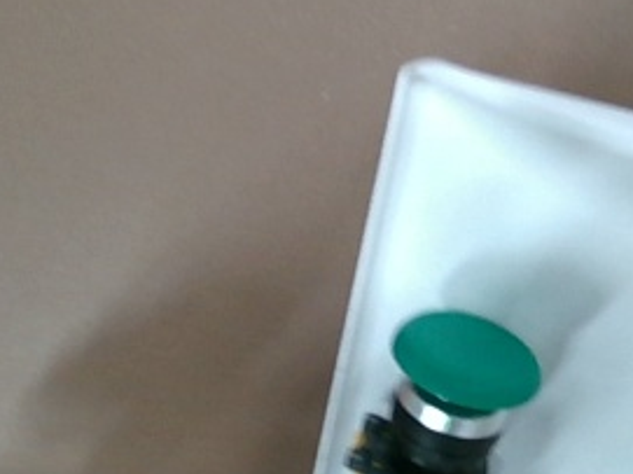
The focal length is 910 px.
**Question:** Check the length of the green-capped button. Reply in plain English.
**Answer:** I'd put the green-capped button at 3.9 cm.

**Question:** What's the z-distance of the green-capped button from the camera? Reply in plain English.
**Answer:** Around 23.8 cm.

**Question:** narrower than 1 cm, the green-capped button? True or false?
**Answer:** false

